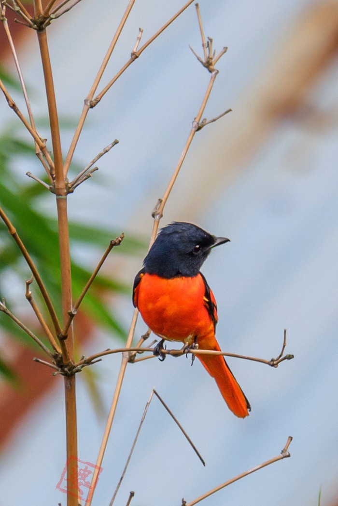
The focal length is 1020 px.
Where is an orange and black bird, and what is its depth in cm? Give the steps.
Position in the image: (186, 302)
Edges: (161, 229), (241, 417)
Span in the image = √((241 − 161)² + (417 − 229)²) = 204 px
Real span ≈ 17.0 cm
Depth = focal length × real span / span in the image = 1020 × 17.0 / 204 = 85.0 cm
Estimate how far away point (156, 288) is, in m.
0.833
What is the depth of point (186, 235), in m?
0.851
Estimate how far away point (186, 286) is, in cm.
84.7
